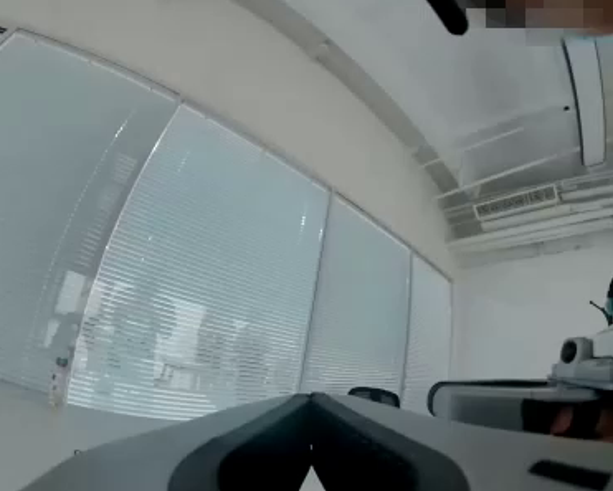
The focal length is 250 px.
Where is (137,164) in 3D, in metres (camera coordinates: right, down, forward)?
(-0.783, -0.399, 1.042)

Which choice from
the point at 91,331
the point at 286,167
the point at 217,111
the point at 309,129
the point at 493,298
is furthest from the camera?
the point at 493,298

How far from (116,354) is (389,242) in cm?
225.2

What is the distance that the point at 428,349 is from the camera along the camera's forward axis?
8.486 ft

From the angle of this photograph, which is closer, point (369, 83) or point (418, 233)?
point (369, 83)

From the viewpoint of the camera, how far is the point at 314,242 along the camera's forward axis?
1.678 m

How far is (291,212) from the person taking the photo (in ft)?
5.263

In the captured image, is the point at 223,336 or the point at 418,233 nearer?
the point at 223,336

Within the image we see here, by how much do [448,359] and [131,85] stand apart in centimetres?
430.1

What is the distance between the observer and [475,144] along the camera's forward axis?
2617 mm

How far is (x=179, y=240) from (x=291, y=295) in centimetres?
69.6

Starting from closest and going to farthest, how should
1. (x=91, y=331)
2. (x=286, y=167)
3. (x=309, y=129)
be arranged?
1. (x=91, y=331)
2. (x=286, y=167)
3. (x=309, y=129)

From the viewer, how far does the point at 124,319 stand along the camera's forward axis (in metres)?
0.865

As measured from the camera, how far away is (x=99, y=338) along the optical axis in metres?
0.780

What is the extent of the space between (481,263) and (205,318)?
4226 millimetres

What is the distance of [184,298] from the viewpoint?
105.5 cm

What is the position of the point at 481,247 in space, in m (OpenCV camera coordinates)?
(2.719, -0.044, 3.415)

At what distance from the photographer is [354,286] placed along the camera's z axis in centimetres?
184.8

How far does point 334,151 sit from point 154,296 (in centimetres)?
172.9

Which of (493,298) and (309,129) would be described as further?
(493,298)

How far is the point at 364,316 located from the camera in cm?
185.8

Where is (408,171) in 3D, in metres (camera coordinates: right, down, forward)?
(1.305, -0.983, 3.066)

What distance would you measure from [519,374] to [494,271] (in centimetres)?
163.3
